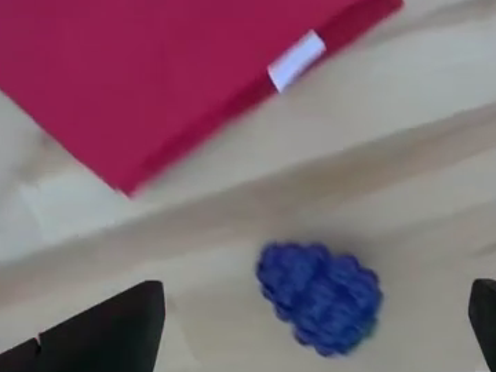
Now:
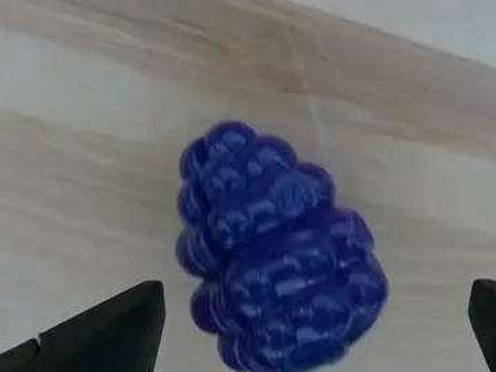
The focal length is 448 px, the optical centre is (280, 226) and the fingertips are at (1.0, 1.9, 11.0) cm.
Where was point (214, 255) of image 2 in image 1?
[285, 310]
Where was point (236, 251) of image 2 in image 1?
[293, 303]
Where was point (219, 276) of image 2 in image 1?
[292, 318]
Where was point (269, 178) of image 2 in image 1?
[292, 263]
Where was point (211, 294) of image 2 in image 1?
[294, 327]
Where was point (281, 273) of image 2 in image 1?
[315, 303]
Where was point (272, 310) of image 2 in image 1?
[320, 321]
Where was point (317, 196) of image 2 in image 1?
[318, 260]
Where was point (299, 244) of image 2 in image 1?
[317, 288]
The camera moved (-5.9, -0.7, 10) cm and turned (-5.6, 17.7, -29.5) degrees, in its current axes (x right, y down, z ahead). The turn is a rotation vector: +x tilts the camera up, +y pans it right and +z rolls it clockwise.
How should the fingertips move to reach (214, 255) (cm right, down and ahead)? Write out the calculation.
Match in image 1: (285, 310)
Lens distortion: small
Without the rotation = (285, 310) rotated by (5.6, -17.7, 29.5) degrees = (116, 225)
Disparity in x = 116 - 214 = -98 px
Pixels from centre = 116 - 280 = -164 px
Depth = (focal length * move right - pixels from centre * move ahead) / disparity = (448 * (-5.9) - (-164) * 10) / (-98) = (-2643.2 - (-1640)) / (-98) = -1003.2 / (-98) = 10.2 cm
Right of the camera = (x - centre x) * depth / focal length = (214 - 280) * 10.2 / 448 = -1.5 cm
Down from the camera = (y - centre y) * depth / focal length = (255 - 226) * 10.2 / 448 = 0.7 cm
From the fingertips = (right, down, depth) - fingertips = (-1.5, 0.7, 10.2) - (1.0, 1.9, 11.0) = (-2.5, -1.2, -0.8) cm
Between the fingers? maybe
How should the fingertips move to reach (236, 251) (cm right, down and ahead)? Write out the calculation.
Match in image 1: (293, 303)
Lens distortion: small
Without the rotation = (293, 303) rotated by (5.6, -17.7, 29.5) degrees = (127, 223)
Disparity in x = 127 - 236 = -109 px
Pixels from centre = 127 - 280 = -153 px
Depth = (focal length * move right - pixels from centre * move ahead) / disparity = (448 * (-5.9) - (-153) * 10) / (-109) = (-2643.2 - (-1530)) / (-109) = -1113.2 / (-109) = 10.2 cm
Right of the camera = (x - centre x) * depth / focal length = (236 - 280) * 10.2 / 448 = -1.0 cm
Down from the camera = (y - centre y) * depth / focal length = (251 - 226) * 10.2 / 448 = 0.6 cm
From the fingertips = (right, down, depth) - fingertips = (-1.0, 0.6, 10.2) - (1.0, 1.9, 11.0) = (-2.0, -1.3, -0.8) cm
Between the fingers? maybe
